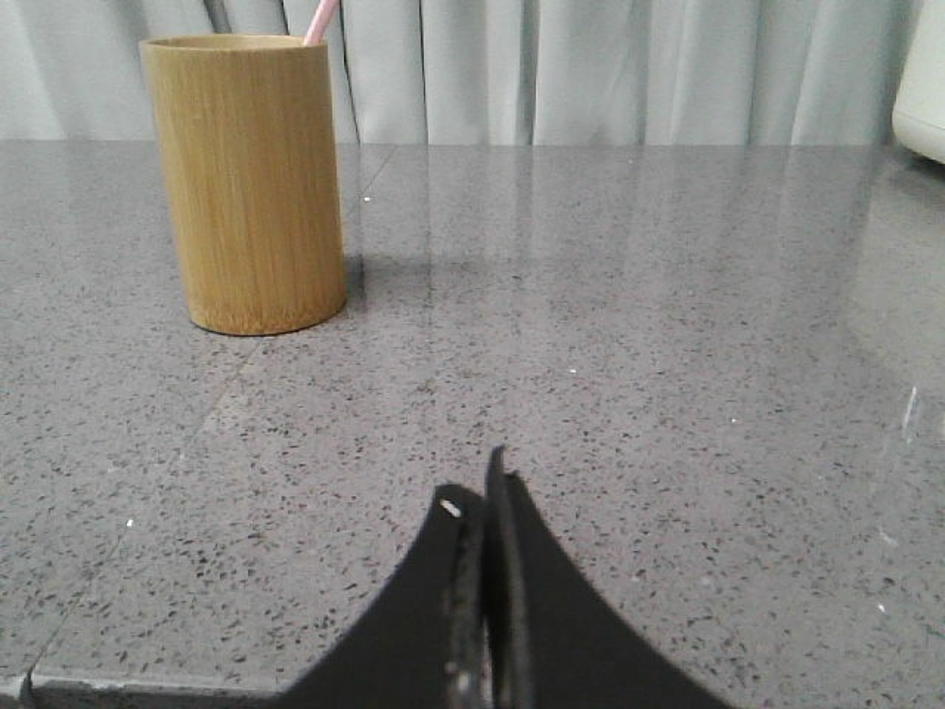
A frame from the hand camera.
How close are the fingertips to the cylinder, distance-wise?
From the end effector fingertips to the cylinder it is 9.8 inches.
